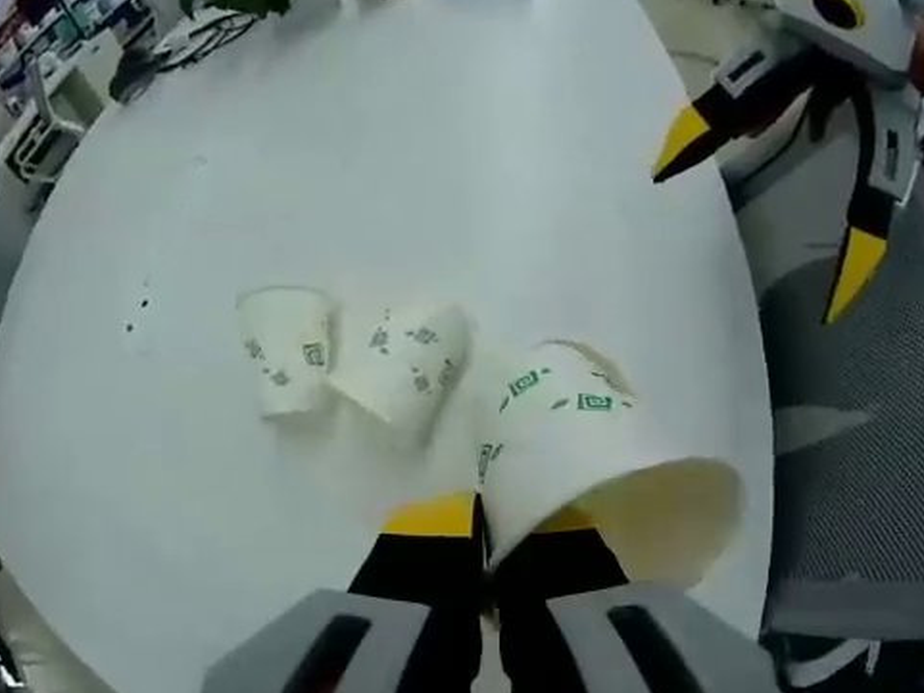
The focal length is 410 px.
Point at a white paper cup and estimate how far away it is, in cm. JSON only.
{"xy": [406, 363], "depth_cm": 22.3}
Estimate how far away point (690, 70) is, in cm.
162.1
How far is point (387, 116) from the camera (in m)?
0.40
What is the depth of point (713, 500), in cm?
8.6
